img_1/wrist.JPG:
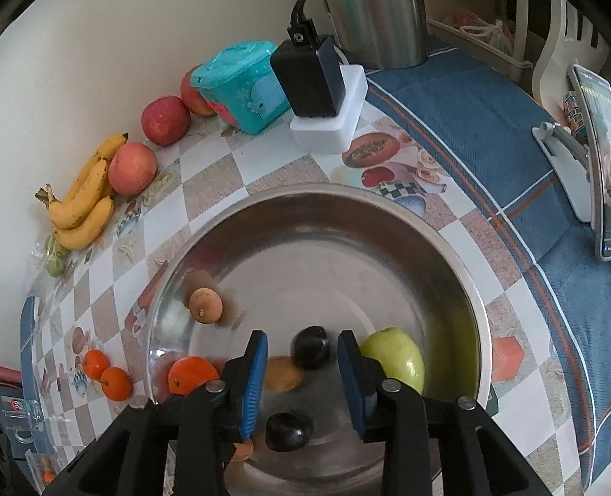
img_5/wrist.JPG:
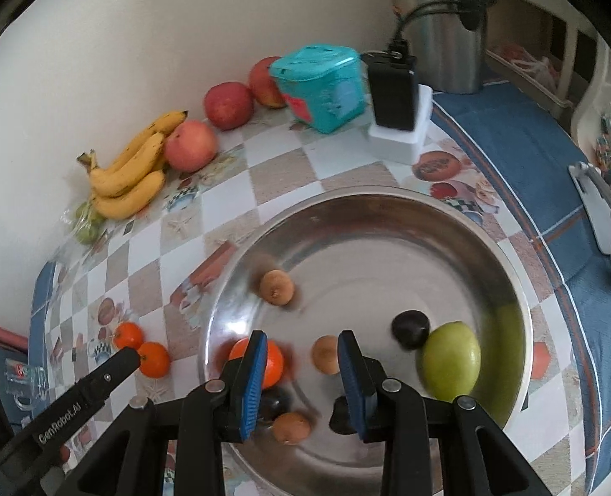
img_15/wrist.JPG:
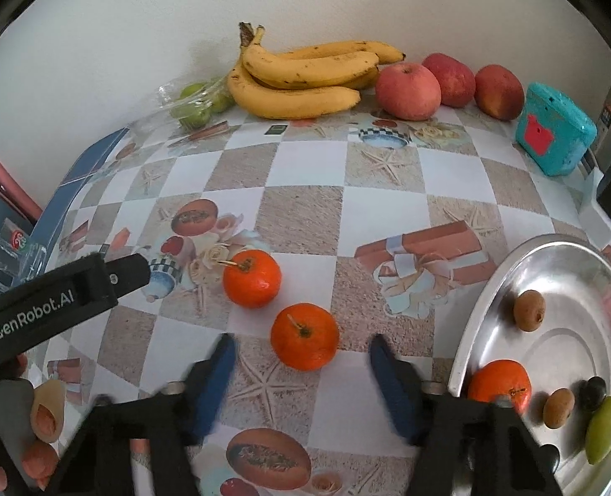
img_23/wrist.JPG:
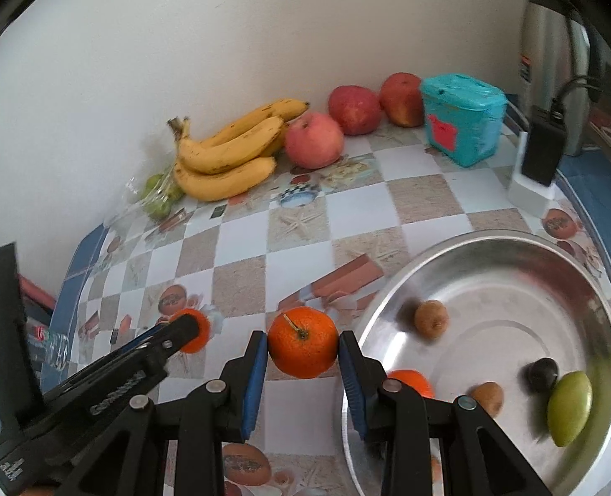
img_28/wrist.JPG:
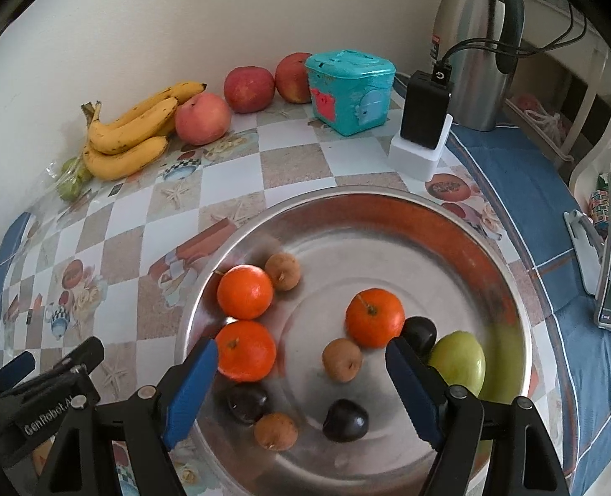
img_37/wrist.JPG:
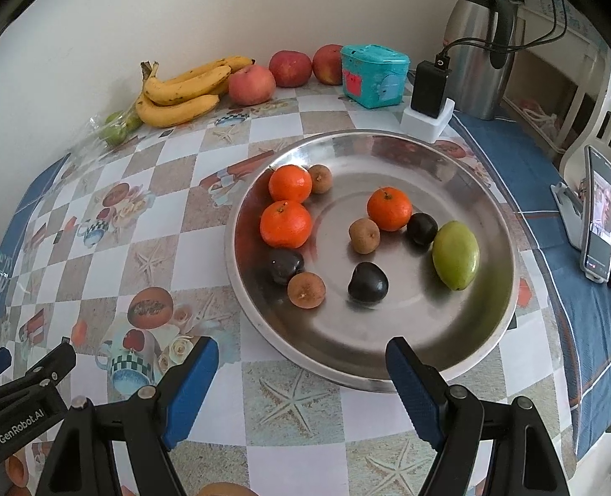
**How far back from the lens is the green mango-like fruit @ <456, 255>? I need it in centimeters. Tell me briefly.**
15.9 centimetres from the camera.

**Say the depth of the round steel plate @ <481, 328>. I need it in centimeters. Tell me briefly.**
The depth is 14.0 centimetres.

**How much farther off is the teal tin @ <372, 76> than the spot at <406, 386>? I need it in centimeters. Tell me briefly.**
That's about 19.1 centimetres.

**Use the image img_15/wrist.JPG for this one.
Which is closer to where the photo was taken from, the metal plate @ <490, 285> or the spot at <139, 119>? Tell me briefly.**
The metal plate @ <490, 285> is closer to the camera.

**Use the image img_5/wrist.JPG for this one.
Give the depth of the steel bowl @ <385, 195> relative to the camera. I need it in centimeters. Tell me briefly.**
Depth: 17.9 centimetres.

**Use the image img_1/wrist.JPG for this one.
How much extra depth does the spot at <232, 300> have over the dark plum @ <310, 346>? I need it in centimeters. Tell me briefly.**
5.8 centimetres more distance.

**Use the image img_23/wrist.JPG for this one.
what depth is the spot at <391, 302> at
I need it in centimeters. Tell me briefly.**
Roughly 16.1 centimetres.

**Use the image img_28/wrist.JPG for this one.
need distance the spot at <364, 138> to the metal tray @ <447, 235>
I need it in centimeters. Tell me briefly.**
Best guess: 15.7 centimetres.

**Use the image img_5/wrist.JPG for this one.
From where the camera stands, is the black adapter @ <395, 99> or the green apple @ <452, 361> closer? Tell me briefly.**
the green apple

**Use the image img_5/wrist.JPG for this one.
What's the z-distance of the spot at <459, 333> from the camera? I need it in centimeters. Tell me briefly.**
It's 12.4 centimetres away.

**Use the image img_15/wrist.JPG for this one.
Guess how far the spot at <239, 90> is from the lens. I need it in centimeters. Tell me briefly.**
The depth is 26.4 centimetres.

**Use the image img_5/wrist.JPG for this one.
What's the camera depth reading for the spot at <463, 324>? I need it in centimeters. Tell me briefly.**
The depth is 12.9 centimetres.

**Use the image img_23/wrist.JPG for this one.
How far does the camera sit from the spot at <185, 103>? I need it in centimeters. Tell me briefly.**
35.4 centimetres or so.

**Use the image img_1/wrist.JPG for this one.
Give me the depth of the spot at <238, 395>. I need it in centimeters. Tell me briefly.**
The depth is 6.9 centimetres.

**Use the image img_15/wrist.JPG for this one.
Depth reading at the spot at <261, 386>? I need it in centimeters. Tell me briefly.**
Around 13.6 centimetres.

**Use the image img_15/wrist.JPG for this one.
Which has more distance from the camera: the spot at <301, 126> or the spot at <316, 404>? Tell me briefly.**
That's the spot at <301, 126>.

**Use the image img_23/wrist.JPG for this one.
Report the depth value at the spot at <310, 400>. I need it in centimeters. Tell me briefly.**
The spot at <310, 400> sits about 16.6 centimetres away.

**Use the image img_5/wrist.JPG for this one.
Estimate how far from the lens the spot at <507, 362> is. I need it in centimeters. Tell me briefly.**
The spot at <507, 362> sits about 11.5 centimetres away.

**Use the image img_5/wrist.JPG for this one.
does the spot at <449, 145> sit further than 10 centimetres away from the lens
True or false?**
True.

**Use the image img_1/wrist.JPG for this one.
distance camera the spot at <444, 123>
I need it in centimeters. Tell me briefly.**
19.5 centimetres.

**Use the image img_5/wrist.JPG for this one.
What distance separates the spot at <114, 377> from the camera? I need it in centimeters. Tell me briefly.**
The spot at <114, 377> sits about 11.8 centimetres away.

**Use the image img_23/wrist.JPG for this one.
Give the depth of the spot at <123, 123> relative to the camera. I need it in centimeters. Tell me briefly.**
The spot at <123, 123> sits about 35.9 centimetres away.

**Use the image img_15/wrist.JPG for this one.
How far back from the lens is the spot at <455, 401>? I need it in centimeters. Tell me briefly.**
The depth is 6.0 centimetres.

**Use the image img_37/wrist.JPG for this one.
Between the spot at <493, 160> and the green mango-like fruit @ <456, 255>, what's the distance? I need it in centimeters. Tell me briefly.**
Looks like 21.6 centimetres.

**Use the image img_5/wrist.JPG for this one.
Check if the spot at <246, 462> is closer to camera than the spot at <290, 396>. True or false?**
True.

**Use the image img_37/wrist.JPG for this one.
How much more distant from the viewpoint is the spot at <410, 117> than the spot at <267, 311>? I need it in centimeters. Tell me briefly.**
The spot at <410, 117> sits 11.2 centimetres further back.

